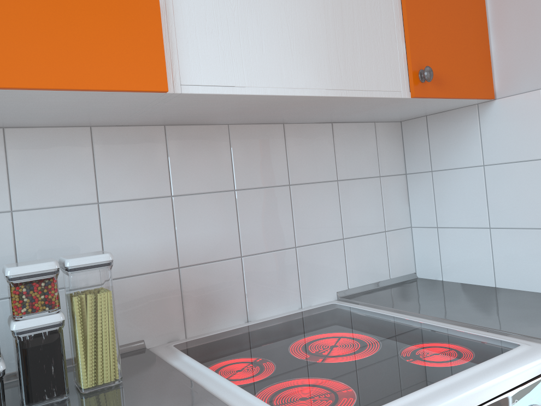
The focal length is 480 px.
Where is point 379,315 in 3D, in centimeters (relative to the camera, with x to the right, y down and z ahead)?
(29, 29, 129)

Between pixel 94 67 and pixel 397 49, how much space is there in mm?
754

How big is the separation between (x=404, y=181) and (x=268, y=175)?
56 centimetres

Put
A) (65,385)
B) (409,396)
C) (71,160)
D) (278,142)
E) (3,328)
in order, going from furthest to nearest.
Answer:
(278,142) > (71,160) > (3,328) > (65,385) > (409,396)

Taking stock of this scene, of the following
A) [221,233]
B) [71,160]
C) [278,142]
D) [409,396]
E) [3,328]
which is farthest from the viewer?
[278,142]

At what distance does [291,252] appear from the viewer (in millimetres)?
1441

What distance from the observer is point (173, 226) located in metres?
1.24

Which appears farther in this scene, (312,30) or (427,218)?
(427,218)

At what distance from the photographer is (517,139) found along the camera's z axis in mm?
1368

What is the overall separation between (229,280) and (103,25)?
0.75 m

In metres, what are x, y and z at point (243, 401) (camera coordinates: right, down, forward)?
(-0.05, 0.34, 0.83)

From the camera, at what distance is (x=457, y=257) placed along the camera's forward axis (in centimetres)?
157

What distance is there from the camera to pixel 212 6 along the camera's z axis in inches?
37.0

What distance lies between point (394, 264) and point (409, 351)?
2.27 feet

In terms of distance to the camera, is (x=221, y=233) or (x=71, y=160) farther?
(x=221, y=233)

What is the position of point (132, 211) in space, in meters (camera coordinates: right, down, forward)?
(-0.34, 0.02, 1.19)

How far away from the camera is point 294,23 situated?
3.42 feet

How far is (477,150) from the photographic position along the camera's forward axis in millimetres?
1473

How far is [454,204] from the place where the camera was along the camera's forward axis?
1558mm

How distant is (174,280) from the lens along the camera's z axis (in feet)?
4.07

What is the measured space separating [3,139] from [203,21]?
0.52 m

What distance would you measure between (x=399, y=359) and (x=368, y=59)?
676 mm

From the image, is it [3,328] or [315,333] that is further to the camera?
[315,333]
